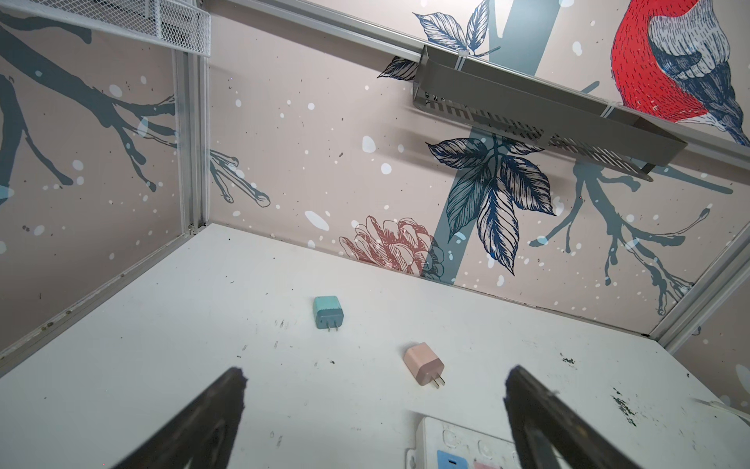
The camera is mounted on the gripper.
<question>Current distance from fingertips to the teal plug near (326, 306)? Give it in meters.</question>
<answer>~0.345 m</answer>
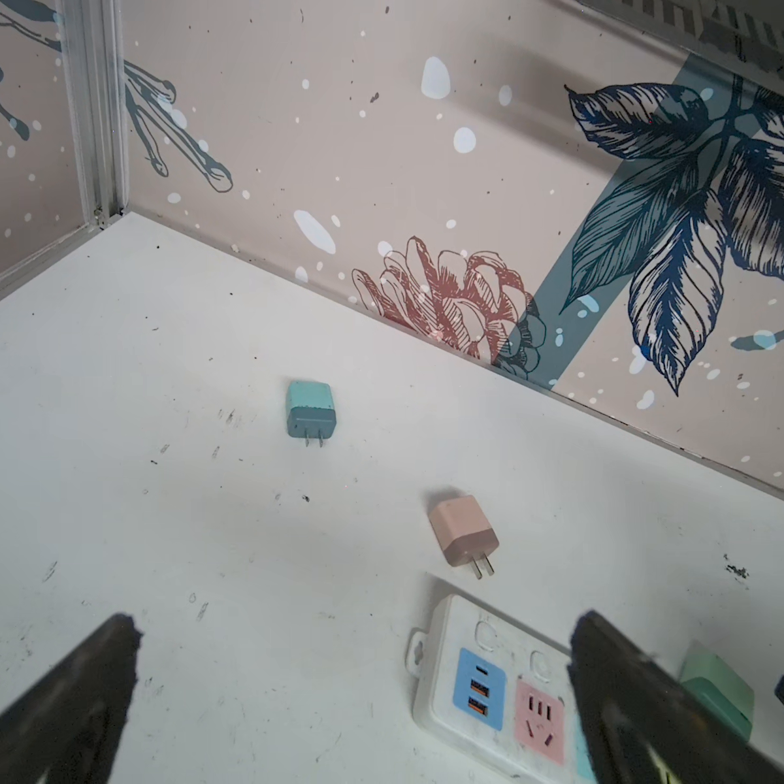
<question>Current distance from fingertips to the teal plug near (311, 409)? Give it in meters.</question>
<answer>~0.304 m</answer>
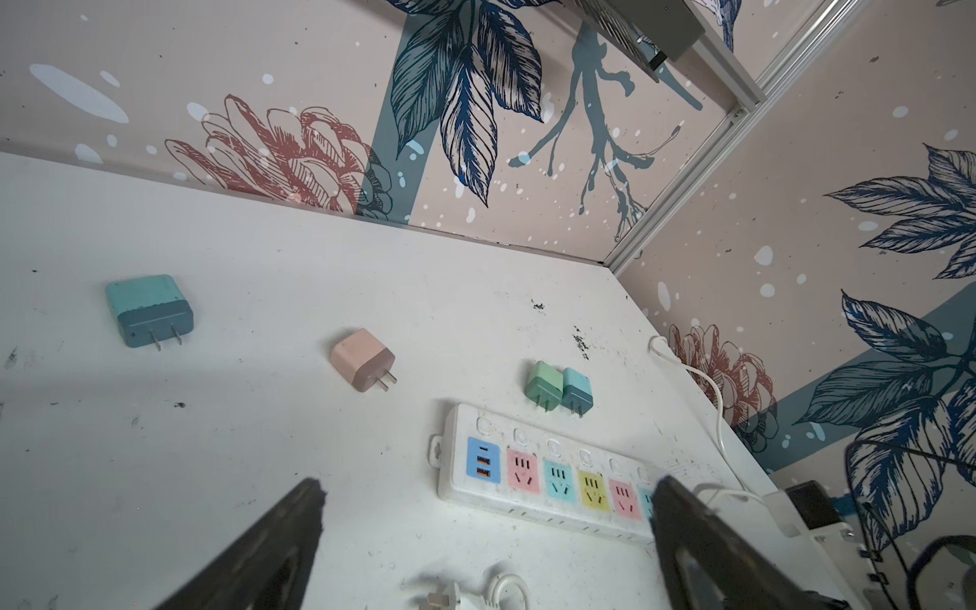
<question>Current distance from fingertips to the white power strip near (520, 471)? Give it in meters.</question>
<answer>~0.251 m</answer>
